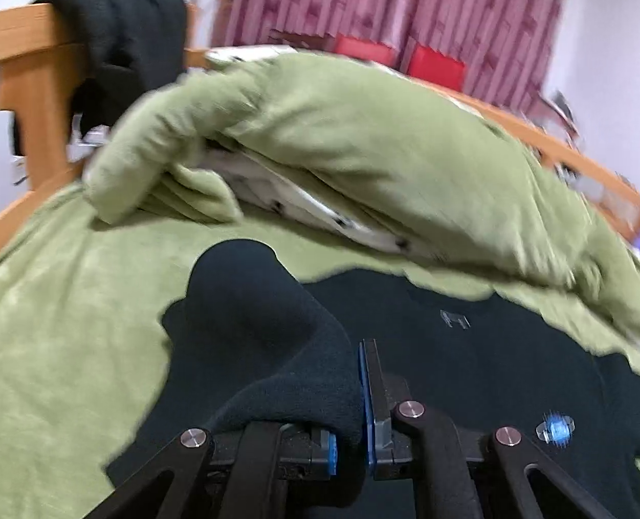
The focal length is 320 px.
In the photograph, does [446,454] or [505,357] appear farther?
[505,357]

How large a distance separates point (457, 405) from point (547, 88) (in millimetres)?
2492

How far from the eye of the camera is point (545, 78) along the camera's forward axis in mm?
1587

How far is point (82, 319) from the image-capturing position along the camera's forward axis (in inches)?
11.06

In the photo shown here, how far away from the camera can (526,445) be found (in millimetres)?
55

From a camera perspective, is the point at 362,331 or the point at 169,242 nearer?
the point at 362,331

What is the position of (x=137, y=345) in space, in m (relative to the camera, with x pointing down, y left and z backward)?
(0.085, 0.189, -0.276)

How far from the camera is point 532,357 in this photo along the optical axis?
0.335 meters

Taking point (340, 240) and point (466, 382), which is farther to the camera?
point (340, 240)

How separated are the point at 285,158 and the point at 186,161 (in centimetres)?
14.8

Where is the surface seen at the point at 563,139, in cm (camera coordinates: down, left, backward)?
(-75.0, -144.1, -138.1)

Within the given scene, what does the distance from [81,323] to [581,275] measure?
81.1 cm

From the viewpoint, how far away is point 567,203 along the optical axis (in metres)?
0.453

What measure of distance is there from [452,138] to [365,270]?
22.6 cm

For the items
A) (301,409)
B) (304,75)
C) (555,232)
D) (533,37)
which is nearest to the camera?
(301,409)

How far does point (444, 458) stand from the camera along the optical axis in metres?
0.058

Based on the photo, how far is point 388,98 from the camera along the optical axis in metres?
0.389

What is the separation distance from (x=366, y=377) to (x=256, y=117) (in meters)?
0.389

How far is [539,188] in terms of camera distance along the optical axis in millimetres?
458

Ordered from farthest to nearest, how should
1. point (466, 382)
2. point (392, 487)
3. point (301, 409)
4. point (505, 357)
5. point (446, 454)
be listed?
1. point (505, 357)
2. point (466, 382)
3. point (392, 487)
4. point (301, 409)
5. point (446, 454)

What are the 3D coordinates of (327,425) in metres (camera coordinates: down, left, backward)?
(0.045, -0.001, -0.077)

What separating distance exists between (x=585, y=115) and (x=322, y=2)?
1.908 meters

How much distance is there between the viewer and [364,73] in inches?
15.89
